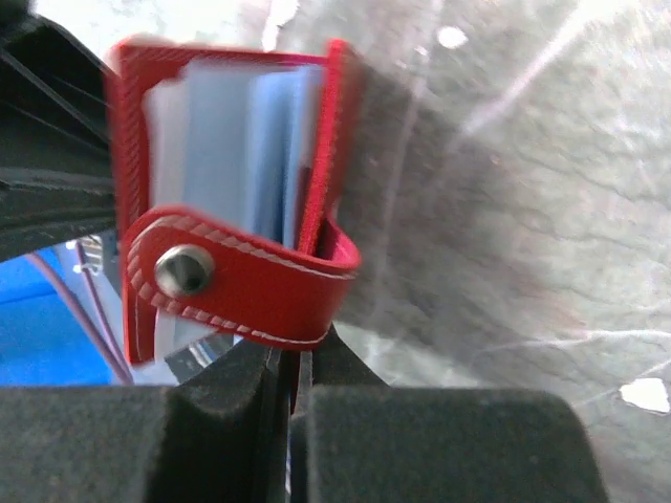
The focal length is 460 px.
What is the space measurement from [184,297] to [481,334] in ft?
0.313

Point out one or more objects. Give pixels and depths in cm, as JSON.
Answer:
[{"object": "blue bin", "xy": [23, 335], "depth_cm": 45.2}]

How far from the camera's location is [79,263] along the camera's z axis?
463 millimetres

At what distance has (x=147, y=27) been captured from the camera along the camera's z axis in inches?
10.75

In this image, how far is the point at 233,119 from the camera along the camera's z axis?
0.346ft

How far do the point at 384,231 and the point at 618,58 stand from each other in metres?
0.084

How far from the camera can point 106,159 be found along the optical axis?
0.137 m

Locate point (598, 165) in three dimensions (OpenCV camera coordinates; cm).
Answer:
(6.2, -2.1, 11.0)

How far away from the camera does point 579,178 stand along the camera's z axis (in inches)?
4.48

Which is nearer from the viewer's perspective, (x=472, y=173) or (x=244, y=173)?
(x=244, y=173)

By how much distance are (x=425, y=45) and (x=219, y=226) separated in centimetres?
9.4

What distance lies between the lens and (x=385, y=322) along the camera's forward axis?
0.561 ft

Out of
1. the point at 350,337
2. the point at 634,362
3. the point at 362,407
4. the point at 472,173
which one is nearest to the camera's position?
the point at 362,407

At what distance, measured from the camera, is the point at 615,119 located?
0.347ft

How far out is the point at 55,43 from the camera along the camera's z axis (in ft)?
0.448

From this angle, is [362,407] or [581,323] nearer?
[362,407]

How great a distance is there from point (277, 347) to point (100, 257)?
382 millimetres

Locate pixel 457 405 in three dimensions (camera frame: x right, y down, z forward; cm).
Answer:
(0.9, 1.1, 3.3)
